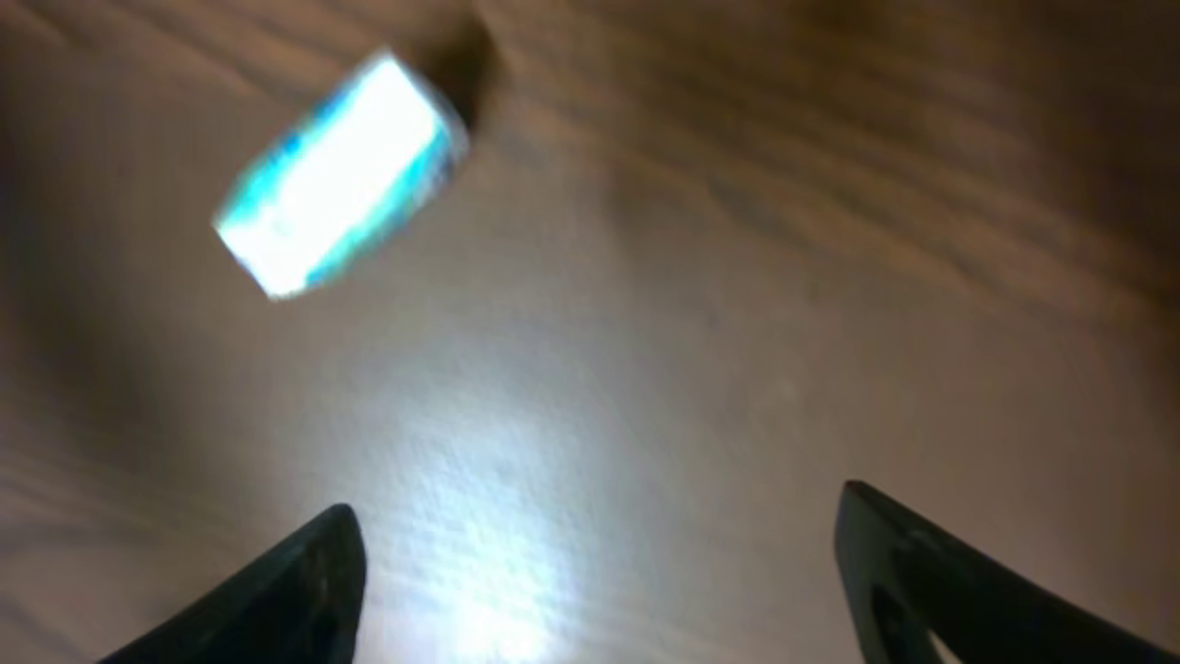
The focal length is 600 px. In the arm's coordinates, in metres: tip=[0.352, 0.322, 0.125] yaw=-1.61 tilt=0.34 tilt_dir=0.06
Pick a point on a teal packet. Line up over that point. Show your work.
Teal packet: pixel (329, 192)
Spot straight below the gripper: (599, 389)
Offset right in the image ≈ -0.077 m
Offset up in the image ≈ 0.066 m
Image right, in the arm's axes = (cos(yaw), sin(yaw)) = (cos(-1.61), sin(-1.61)) = (-0.039, -0.999)
Image up, in the arm's axes = (-sin(yaw), cos(yaw)) = (0.999, -0.039)
Move = offset right × image right + offset up × image up = -0.077 × (-0.039, -0.999) + 0.066 × (0.999, -0.039) = (0.069, 0.074) m
New position = tip + move = (0.352, 0.322) + (0.069, 0.074) = (0.421, 0.396) m
Length of the move = √(0.069² + 0.074²) = 0.101 m
Already lined up (within 0.02 m)? 0.101 ≥ 0.02, so no
